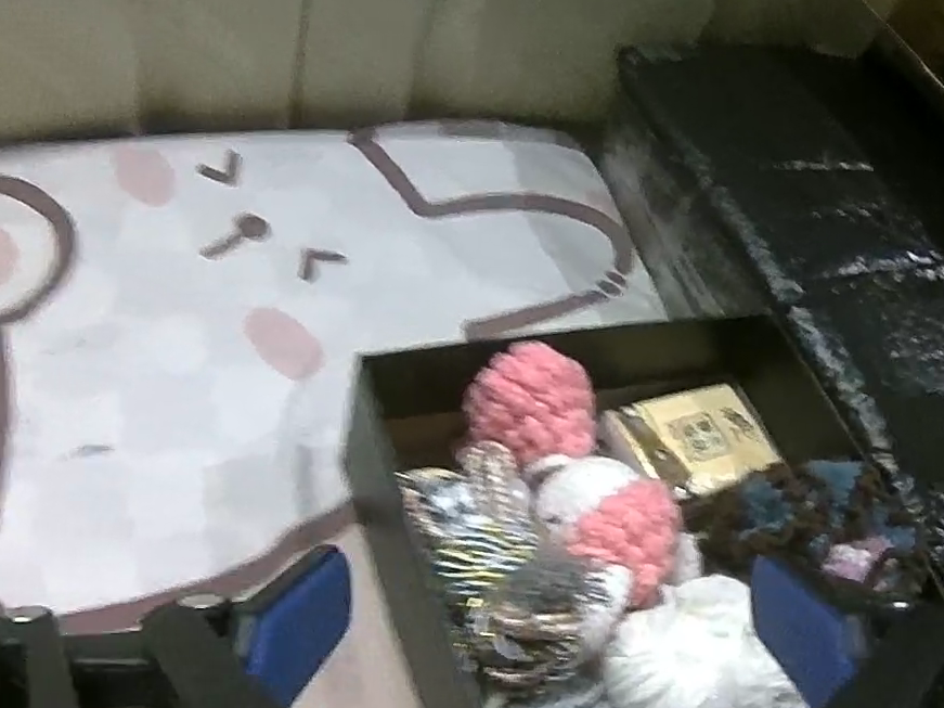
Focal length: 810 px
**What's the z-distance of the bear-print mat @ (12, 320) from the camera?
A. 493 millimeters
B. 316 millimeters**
B. 316 millimeters

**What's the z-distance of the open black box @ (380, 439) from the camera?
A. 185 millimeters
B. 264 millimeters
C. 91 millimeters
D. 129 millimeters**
B. 264 millimeters

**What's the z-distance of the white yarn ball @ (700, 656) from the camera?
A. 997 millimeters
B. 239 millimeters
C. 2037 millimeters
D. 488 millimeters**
B. 239 millimeters

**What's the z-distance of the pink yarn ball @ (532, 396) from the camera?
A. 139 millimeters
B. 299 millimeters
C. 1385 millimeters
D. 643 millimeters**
B. 299 millimeters

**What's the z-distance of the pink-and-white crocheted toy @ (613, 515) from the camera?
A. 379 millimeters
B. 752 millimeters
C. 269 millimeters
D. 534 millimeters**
C. 269 millimeters

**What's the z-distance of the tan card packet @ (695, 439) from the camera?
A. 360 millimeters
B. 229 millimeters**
A. 360 millimeters

